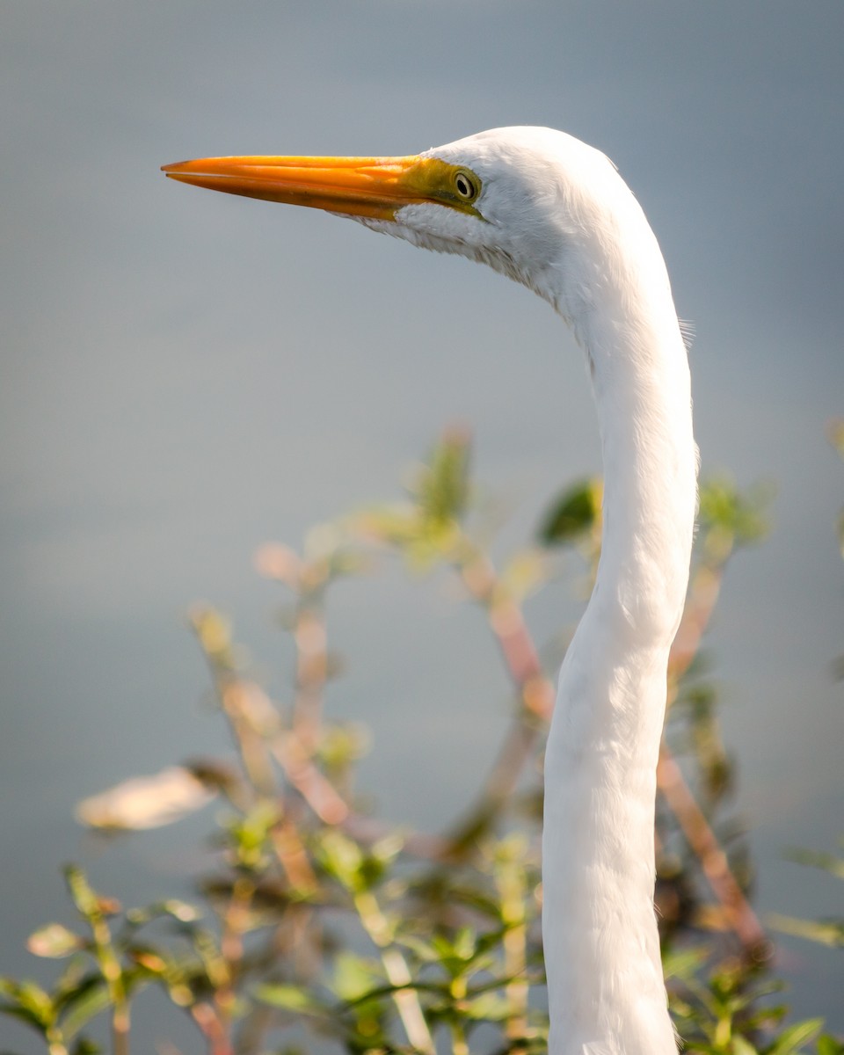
| straight-line distance the surface at 621,338 to the green leaf at 445,479 | 13.8 in |
| the green leaf at 445,479 depth from viewpoint | 30.6 in |
| depth to the surface at 566,731 | 17.4 in |
| depth at the surface at 99,813 | 33.1 in |
| depth to the surface at 621,338 | 17.0 in |
| distance camera to the surface at 667,375 | 17.0 in |
